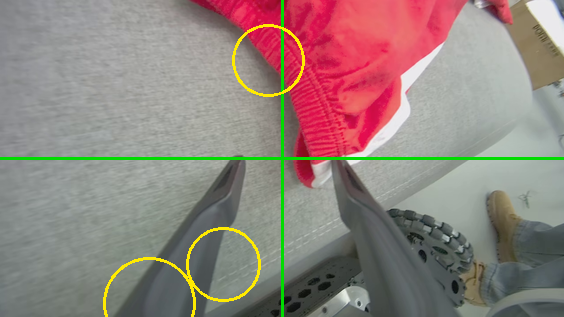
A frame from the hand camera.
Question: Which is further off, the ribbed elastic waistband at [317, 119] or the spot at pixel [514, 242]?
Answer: The spot at pixel [514, 242]

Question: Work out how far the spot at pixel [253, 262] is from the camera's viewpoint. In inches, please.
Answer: Around 4.8 in

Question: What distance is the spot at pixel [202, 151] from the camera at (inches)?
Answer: Around 4.5 in

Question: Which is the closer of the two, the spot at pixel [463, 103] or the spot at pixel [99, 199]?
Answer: The spot at pixel [99, 199]

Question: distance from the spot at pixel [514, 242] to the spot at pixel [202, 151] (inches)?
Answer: Around 41.5 in

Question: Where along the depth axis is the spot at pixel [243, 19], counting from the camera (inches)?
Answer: Around 4.8 in

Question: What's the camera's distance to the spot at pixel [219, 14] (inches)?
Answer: Around 5.1 in

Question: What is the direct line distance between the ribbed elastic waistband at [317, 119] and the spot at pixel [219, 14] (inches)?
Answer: Around 3.5 in

